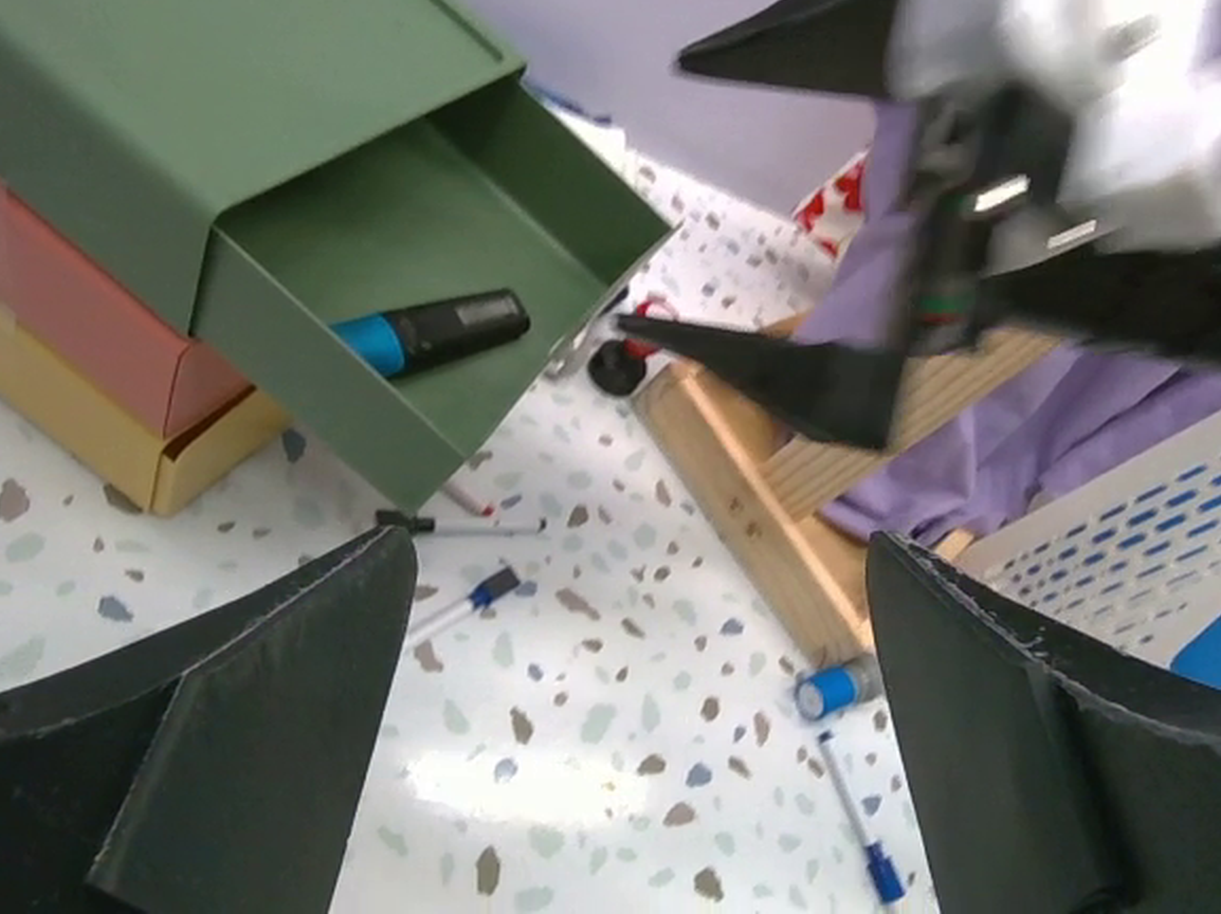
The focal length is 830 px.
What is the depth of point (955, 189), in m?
0.170
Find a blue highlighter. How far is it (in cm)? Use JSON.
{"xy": [405, 341], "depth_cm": 33.2}
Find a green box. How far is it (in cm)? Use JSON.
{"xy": [250, 108], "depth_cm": 28.1}
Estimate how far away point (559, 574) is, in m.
0.508
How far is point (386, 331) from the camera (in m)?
0.329
